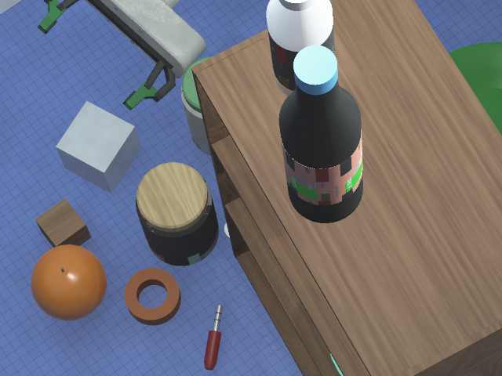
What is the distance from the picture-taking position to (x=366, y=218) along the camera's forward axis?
1.492 meters

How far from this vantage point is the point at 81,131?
6.482 feet

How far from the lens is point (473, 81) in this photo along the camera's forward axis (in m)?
2.024

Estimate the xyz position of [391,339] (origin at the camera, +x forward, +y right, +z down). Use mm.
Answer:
(1454, 109, 117)

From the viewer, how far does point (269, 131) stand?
1.525 metres

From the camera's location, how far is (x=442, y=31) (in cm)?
205.7

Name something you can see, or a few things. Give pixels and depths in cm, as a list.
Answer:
- block [63, 225]: 196.1 cm
- jar [177, 214]: 187.7 cm

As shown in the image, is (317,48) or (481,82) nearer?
(317,48)

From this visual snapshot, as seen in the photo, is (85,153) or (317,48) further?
(85,153)

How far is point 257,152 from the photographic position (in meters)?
1.519

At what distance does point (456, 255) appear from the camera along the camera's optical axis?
1.475 metres

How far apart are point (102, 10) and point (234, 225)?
27.2cm

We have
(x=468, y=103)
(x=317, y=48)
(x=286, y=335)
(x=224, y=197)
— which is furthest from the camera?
(x=286, y=335)

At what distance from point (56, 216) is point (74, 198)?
0.176 feet

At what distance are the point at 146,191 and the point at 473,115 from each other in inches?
18.53

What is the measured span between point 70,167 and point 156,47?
16.3 cm

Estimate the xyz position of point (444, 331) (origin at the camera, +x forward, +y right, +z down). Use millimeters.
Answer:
(1453, 149, 111)

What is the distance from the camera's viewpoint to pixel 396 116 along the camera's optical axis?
152.2cm
